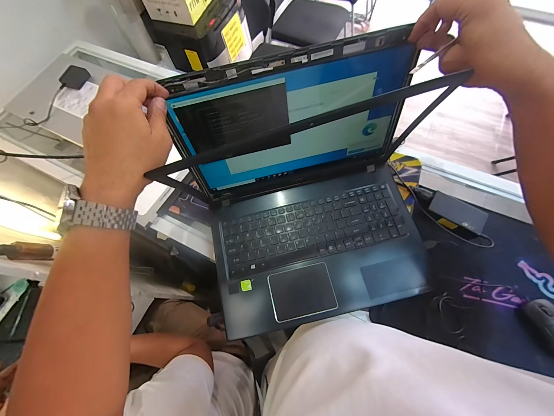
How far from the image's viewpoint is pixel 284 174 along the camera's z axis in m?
0.474

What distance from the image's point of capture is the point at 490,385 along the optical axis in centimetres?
21.6

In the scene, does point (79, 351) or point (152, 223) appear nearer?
point (79, 351)

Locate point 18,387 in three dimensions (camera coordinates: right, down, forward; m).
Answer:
(-0.203, 0.141, 0.189)

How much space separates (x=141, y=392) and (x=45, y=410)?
0.423 meters

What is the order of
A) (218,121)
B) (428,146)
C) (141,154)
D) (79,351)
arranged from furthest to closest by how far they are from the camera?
1. (428,146)
2. (218,121)
3. (141,154)
4. (79,351)

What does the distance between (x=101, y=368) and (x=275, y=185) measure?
1.198ft

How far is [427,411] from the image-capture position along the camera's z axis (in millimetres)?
199

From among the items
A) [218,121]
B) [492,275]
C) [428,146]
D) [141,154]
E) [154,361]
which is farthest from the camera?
[428,146]

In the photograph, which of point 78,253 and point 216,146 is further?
point 216,146

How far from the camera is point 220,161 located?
41.8 cm

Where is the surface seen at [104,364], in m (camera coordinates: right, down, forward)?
(-0.158, 0.144, 0.220)

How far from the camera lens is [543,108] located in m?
0.256

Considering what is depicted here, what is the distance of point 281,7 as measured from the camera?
184.9cm

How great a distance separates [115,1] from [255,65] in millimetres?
736

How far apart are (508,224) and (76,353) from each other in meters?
0.674

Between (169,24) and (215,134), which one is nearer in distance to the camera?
(215,134)

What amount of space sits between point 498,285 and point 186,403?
650 millimetres

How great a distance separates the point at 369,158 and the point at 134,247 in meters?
0.997

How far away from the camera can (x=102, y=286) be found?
224mm

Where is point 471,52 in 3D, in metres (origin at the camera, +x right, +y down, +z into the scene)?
(0.219, -0.174, 0.269)

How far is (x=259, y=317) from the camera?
408 mm

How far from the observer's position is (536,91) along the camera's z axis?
25.3 cm
